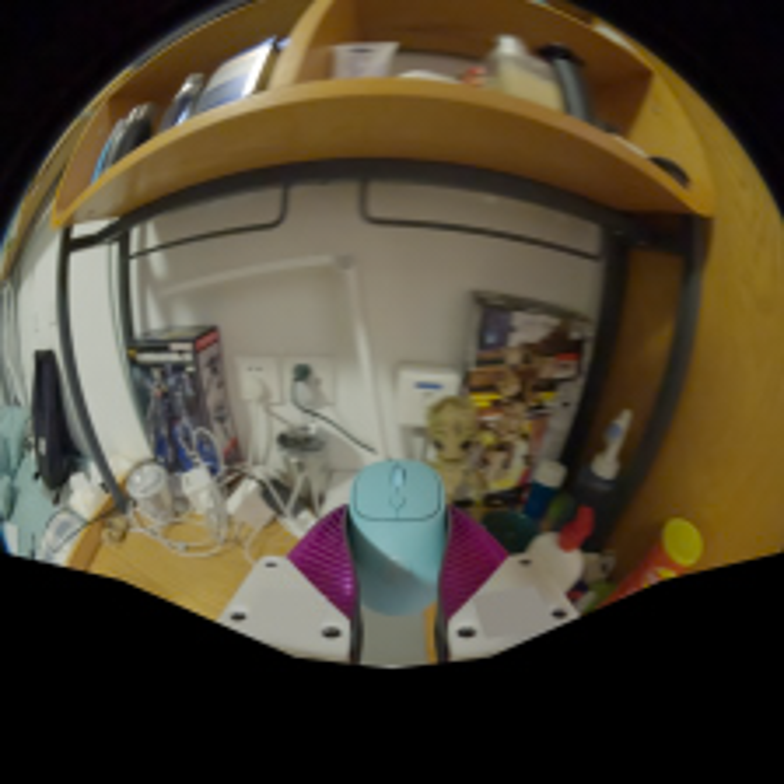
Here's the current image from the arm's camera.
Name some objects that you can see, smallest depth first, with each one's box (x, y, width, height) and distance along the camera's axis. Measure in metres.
- white nozzle bottle: [570, 410, 64, 143]; 0.346 m
- toy figure box: [462, 290, 133, 218]; 0.401 m
- toy figure box: [130, 326, 112, 146]; 0.413 m
- white power adapter: [228, 480, 48, 48]; 0.416 m
- blue bottle with white cap: [525, 458, 42, 64]; 0.426 m
- white power adapter: [182, 466, 46, 70]; 0.440 m
- white wall socket: [234, 357, 50, 49]; 0.490 m
- white charging cable: [248, 385, 53, 154]; 0.498 m
- white wall socket: [284, 357, 52, 53]; 0.499 m

